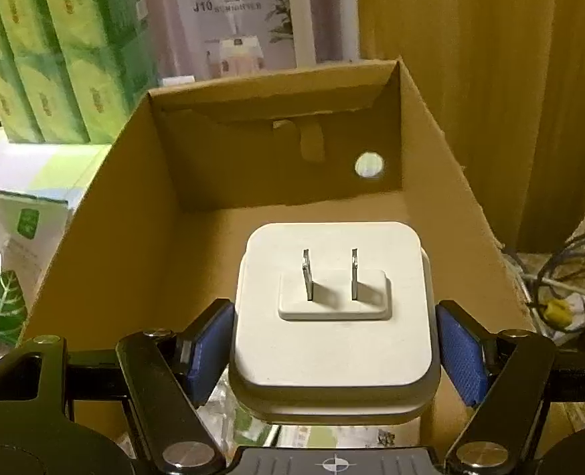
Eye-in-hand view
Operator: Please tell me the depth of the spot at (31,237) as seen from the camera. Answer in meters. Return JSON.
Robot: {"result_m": 0.406}
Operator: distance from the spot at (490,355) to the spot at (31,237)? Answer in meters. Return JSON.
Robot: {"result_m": 0.414}
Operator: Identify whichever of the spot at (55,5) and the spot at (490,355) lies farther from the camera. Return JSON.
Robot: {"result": "spot at (55,5)"}
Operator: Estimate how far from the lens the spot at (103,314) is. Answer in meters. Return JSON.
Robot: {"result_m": 0.279}
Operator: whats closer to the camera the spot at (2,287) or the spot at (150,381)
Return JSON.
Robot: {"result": "spot at (150,381)"}
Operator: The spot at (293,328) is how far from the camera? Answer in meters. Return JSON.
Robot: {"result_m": 0.122}
